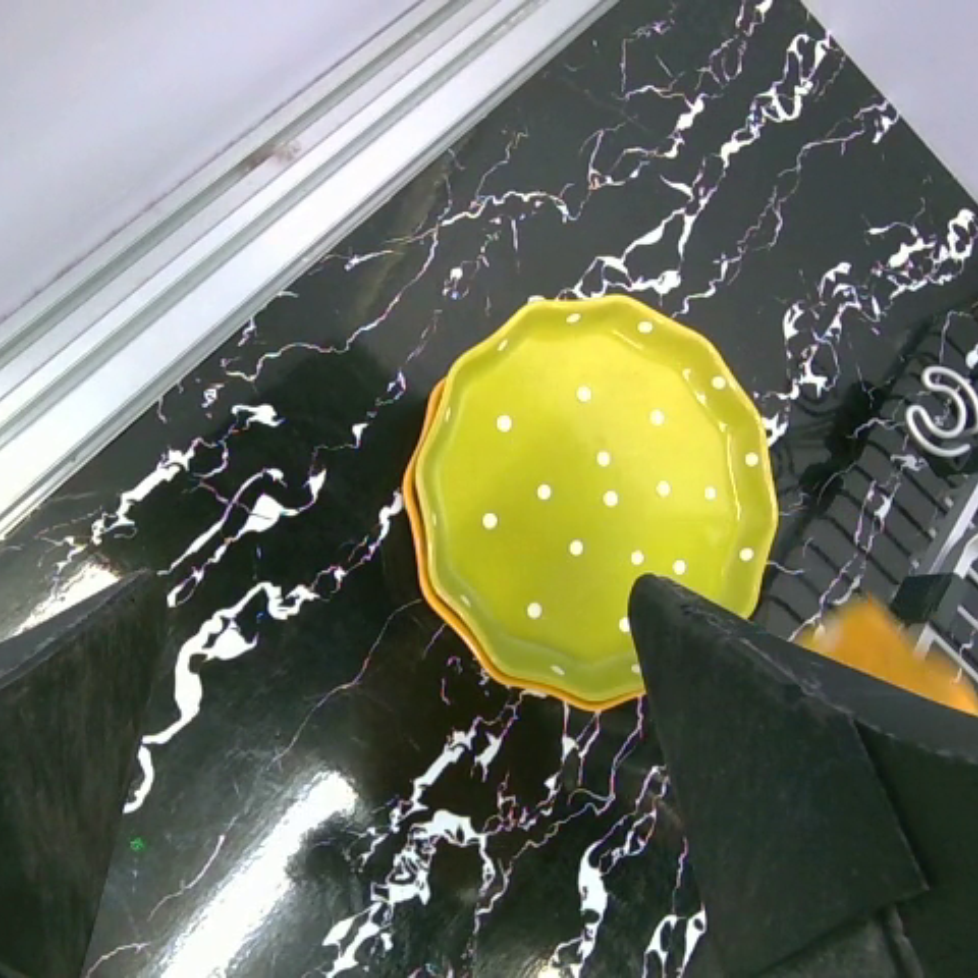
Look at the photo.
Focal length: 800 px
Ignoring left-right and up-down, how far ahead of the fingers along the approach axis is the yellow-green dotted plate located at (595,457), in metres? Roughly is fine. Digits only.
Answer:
0.19
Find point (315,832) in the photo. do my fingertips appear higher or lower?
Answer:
higher
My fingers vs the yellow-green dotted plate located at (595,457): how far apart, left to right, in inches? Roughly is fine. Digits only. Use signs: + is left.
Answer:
-4
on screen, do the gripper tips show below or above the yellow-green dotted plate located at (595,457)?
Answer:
below
